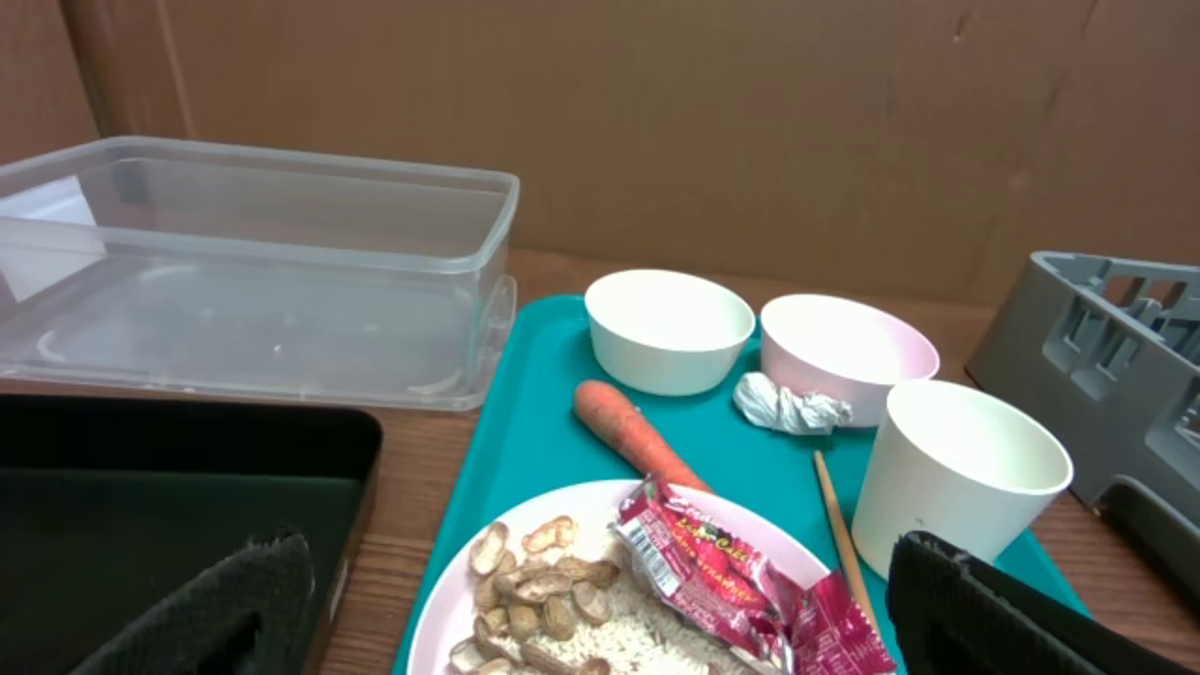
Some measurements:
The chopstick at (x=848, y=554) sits 30.6 cm from the camera.
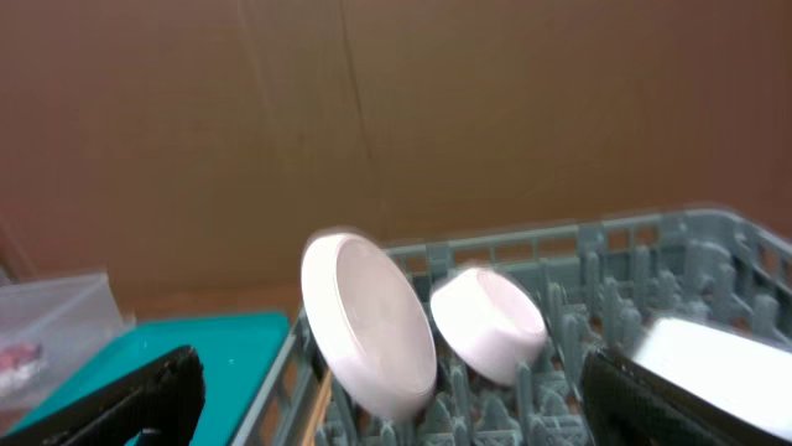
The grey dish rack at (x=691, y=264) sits 47.3 cm from the camera.
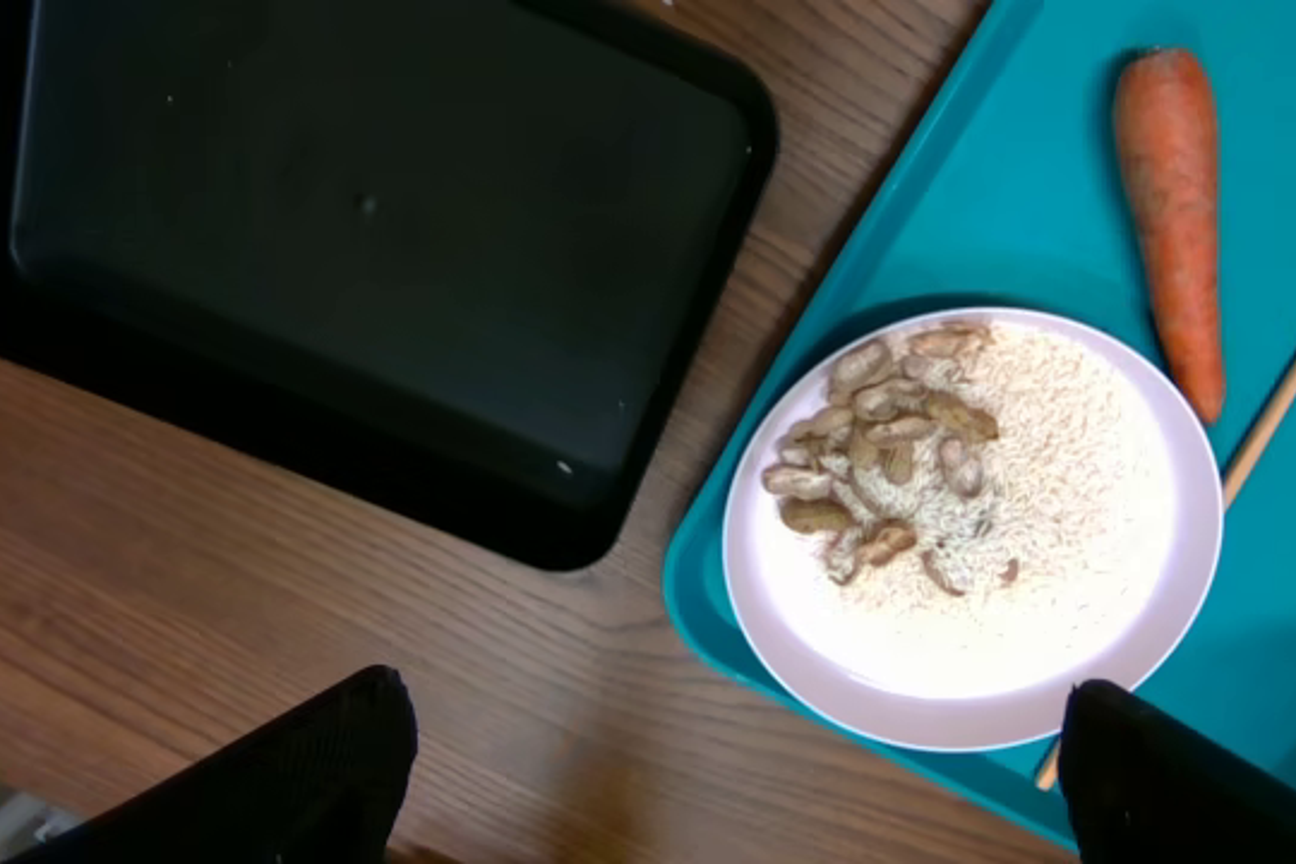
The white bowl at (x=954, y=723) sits 32.8 cm from the camera.
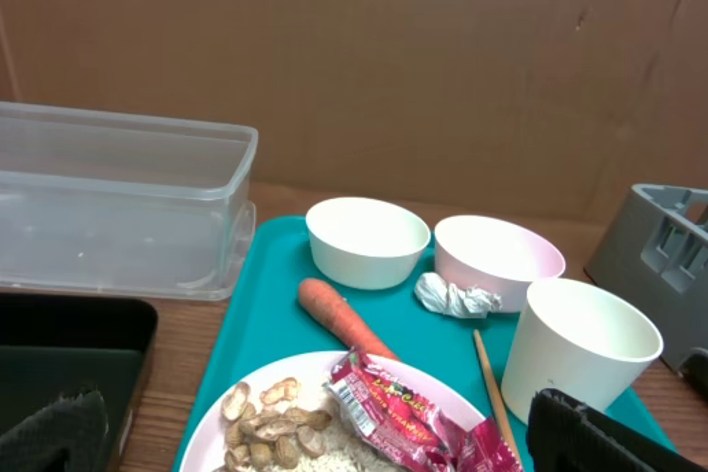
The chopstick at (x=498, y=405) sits 30.5 cm from the camera.
